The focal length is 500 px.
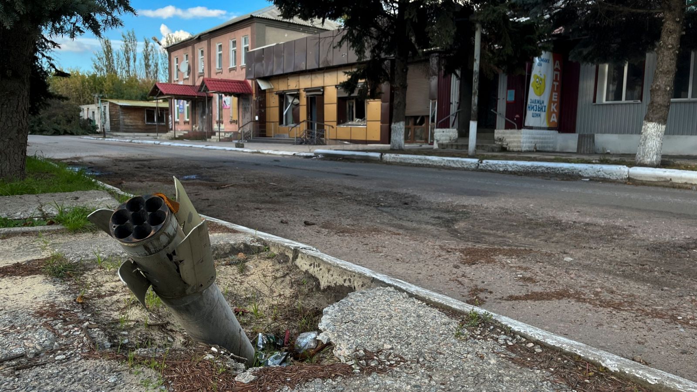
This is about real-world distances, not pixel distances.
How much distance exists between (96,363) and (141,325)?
0.55 m

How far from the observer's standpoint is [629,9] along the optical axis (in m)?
11.1

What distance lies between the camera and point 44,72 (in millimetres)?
9664

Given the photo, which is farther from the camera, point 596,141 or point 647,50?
point 596,141

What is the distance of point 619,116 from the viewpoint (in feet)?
53.4

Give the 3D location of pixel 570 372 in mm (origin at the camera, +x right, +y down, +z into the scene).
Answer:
(1002, 798, 2240)

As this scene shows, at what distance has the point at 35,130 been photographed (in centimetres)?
4178

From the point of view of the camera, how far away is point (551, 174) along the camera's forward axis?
1166 cm

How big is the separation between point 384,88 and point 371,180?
555 inches

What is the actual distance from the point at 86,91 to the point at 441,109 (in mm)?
50379

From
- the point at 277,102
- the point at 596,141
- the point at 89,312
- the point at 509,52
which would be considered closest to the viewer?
the point at 89,312

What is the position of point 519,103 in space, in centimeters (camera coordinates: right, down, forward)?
(610, -332, 1770)

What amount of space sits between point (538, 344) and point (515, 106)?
16.6 m

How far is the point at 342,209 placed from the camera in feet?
22.9

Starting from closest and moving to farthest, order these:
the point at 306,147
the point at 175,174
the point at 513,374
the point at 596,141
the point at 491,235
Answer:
the point at 513,374
the point at 491,235
the point at 175,174
the point at 596,141
the point at 306,147

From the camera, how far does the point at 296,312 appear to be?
128 inches

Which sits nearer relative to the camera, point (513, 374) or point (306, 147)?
point (513, 374)

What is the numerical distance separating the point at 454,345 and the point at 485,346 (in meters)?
0.15

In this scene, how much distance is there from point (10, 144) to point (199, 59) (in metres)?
35.8

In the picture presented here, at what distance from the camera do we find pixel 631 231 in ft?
18.5

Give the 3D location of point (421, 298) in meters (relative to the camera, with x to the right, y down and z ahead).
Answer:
(0.45, 0.63, 3.05)

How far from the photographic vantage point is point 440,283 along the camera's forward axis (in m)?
3.88

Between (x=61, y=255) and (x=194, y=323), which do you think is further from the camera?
(x=61, y=255)
